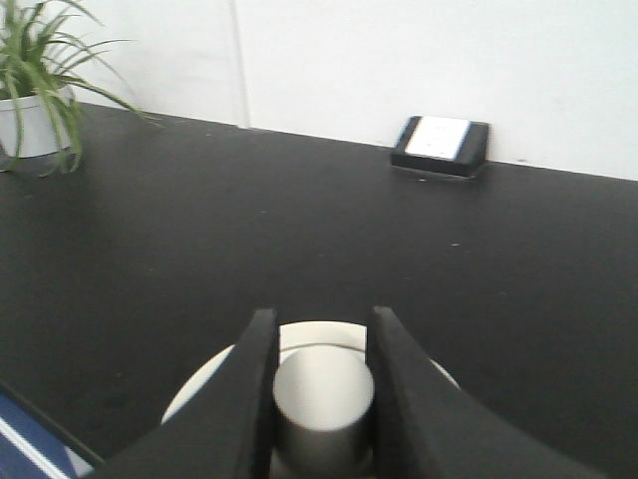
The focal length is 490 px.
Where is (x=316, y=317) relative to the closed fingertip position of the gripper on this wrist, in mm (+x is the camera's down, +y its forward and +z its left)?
(71, 411, 4)

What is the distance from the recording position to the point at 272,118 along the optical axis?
1145mm

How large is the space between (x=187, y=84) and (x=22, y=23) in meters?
0.370

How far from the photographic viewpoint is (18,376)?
0.489 meters

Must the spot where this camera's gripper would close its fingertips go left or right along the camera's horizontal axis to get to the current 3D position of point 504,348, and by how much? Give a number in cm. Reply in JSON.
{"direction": "right", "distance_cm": 17.6}

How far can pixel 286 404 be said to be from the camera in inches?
4.08

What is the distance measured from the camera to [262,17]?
1035 millimetres

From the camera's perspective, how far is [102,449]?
40.4cm

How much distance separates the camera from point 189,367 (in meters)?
0.482

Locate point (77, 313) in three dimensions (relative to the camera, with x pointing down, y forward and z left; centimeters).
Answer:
(10.4, 57.6, 28.1)

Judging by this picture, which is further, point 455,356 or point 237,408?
point 455,356

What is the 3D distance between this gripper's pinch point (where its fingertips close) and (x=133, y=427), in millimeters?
371

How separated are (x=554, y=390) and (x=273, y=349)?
400 millimetres

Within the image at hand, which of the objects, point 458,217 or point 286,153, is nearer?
point 458,217

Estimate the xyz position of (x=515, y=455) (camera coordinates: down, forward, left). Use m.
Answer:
(0.029, 0.062, -0.024)

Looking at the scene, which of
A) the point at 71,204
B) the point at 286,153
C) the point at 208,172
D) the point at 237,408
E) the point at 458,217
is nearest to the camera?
the point at 237,408

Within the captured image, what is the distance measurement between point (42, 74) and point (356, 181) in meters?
0.710

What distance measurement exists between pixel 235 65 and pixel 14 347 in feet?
2.612

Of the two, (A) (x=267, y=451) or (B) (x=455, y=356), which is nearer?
(A) (x=267, y=451)

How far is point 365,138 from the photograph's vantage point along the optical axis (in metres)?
1.021

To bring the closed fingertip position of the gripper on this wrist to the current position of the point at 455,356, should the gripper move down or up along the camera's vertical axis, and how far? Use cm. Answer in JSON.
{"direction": "down", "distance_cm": 9.5}

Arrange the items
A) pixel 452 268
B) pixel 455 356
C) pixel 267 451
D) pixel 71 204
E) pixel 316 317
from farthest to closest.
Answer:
1. pixel 71 204
2. pixel 452 268
3. pixel 316 317
4. pixel 455 356
5. pixel 267 451

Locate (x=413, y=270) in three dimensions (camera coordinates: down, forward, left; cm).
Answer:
(5.7, 59.9, -11.4)

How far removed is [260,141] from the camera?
3.587 feet

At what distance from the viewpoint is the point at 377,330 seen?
104 mm

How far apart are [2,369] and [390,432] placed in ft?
1.761

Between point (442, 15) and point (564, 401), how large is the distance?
2.102 ft
